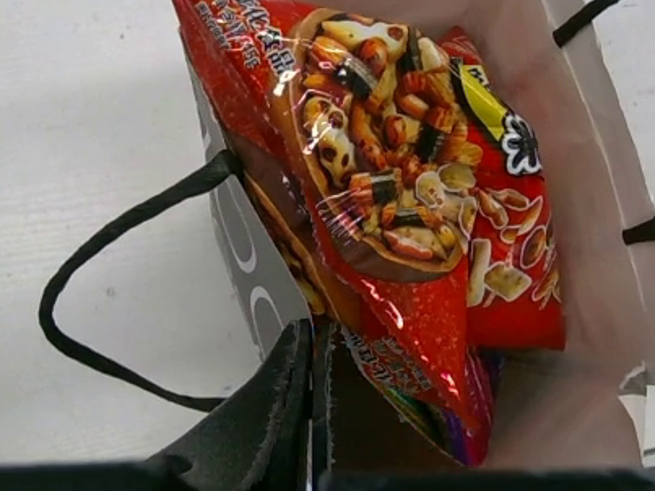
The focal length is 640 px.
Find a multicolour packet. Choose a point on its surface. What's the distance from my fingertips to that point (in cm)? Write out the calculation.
Where the fingertips would meet: at (320, 331), depth ≈ 14.8 cm
Multicolour packet: at (397, 187), depth ≈ 14.4 cm
Ahead = object depth − fingertip depth = 14.4 − 14.8 = -0.4 cm
Right of the fingertips ≈ 1.8 cm
Down from the fingertips ≈ -3.3 cm
Total distance = √(ahead² + right² + down²) = √((-0.4)² + 1.8² + (-3.3)²) = 3.8 cm
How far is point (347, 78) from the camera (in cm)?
13.8
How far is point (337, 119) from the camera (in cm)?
13.6
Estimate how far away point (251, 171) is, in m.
0.141
